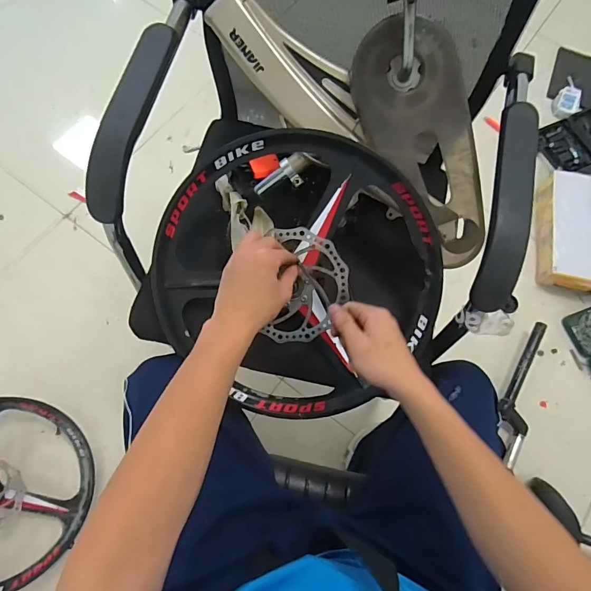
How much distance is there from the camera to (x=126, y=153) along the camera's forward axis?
48.0 centimetres

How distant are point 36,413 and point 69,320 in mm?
263

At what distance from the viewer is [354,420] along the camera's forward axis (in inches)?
39.92

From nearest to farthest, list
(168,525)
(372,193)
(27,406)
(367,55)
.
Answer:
(168,525)
(367,55)
(372,193)
(27,406)

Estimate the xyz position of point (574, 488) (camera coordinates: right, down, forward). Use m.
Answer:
(0.698, 0.484, 0.979)

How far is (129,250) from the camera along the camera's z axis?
0.584m

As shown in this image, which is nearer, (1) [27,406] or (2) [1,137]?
(1) [27,406]

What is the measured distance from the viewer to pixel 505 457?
0.995 metres

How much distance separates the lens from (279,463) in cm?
60.9

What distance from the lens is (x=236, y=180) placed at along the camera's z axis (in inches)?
26.60

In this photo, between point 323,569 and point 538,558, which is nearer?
point 538,558

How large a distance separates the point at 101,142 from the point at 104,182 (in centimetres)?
4.6

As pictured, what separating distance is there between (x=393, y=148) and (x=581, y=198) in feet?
2.993

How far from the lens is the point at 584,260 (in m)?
1.134

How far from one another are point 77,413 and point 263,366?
0.656 m

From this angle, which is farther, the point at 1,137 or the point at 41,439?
the point at 1,137

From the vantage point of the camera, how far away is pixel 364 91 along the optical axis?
53.2 cm

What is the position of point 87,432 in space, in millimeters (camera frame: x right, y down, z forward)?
(-523, 346, 987)

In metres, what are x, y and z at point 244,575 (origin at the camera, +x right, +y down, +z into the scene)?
(-0.059, 0.327, 0.457)

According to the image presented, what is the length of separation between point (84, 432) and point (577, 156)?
1655mm

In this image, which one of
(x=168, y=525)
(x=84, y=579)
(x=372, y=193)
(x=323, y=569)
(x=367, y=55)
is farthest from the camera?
(x=372, y=193)

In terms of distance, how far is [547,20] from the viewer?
4.939ft

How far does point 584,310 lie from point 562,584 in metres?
1.090
